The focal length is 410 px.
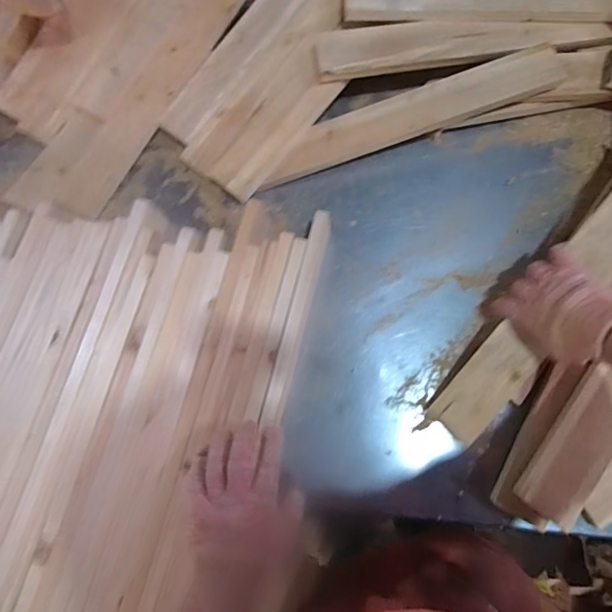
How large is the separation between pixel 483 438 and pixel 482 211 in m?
0.341

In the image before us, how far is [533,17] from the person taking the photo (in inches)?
22.65

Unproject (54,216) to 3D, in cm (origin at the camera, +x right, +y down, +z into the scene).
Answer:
(-35.0, -13.0, 61.6)

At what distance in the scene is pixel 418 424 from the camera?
556 mm

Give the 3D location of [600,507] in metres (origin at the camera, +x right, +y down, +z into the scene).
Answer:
(0.373, 0.253, 0.494)

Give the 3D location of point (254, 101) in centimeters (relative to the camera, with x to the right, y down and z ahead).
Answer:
(-8.0, -32.8, 64.5)

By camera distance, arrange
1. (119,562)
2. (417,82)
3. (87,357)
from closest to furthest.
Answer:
(119,562), (87,357), (417,82)

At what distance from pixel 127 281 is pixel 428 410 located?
44.3 cm

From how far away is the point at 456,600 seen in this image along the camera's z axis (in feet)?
1.697

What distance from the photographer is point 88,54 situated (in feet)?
2.284

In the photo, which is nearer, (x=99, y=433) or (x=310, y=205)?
(x=99, y=433)

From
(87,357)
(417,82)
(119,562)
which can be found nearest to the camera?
(119,562)

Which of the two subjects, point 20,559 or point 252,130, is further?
point 252,130

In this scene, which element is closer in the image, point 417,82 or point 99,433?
point 99,433

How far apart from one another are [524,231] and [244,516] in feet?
1.788

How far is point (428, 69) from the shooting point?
61.2cm

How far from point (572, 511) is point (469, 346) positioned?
0.229 metres

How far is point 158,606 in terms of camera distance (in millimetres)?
495

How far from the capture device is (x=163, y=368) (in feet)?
1.800

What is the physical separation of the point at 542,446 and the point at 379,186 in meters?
0.434

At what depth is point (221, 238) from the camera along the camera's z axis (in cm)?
57.8

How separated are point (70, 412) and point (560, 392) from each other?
24.55 inches

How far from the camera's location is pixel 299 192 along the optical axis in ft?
2.124
